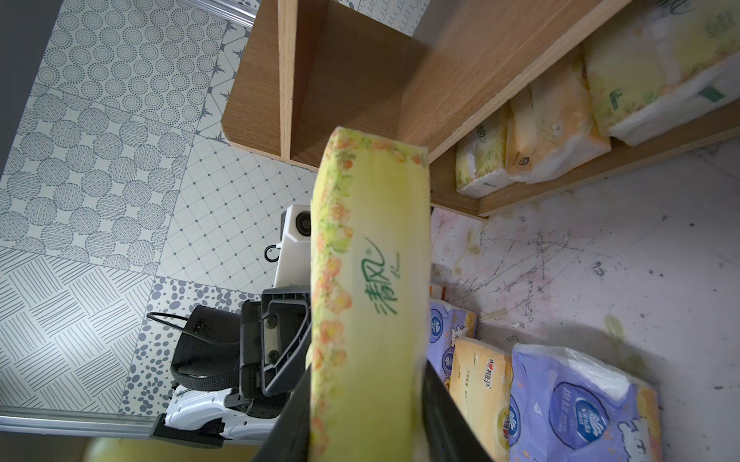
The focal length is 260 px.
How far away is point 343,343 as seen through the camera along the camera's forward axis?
70 mm

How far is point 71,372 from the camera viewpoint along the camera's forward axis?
2.004 feet

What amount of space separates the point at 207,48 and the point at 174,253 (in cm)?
51.3

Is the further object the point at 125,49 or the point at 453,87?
the point at 125,49

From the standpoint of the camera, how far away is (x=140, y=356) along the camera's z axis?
2.117ft

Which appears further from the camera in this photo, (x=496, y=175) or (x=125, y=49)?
(x=125, y=49)

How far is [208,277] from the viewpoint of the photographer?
686 mm

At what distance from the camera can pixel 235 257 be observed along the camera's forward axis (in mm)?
704

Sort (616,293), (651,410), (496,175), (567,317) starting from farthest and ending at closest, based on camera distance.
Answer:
(496,175) → (567,317) → (616,293) → (651,410)

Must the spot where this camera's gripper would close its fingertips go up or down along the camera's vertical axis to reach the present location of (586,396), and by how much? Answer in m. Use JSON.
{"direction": "down", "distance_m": 0.078}

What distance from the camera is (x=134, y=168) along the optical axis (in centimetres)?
64.2

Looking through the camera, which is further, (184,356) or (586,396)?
(184,356)

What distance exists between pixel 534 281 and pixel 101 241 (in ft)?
2.952

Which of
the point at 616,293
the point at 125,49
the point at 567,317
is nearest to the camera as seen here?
the point at 616,293

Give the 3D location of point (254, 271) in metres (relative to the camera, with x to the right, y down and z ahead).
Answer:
(-0.311, 0.118, 0.717)

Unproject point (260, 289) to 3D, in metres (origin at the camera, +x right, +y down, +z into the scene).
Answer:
(-0.295, 0.164, 0.720)

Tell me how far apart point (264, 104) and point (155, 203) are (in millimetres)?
517

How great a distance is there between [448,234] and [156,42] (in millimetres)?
845

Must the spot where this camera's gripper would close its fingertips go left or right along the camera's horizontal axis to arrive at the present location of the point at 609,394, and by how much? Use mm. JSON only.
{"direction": "right", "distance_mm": 186}

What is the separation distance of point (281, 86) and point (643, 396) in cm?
35.4

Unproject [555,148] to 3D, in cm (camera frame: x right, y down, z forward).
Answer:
(18.5, -7.0, 25.2)

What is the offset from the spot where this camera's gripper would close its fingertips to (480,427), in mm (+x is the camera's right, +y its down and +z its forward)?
(125, 156, 188)

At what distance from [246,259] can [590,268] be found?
0.716 m

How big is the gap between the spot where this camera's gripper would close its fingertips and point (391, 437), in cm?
2.5

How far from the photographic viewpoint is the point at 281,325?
0.605ft

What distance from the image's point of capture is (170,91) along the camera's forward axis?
0.665 meters

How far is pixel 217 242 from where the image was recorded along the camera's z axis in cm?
69.2
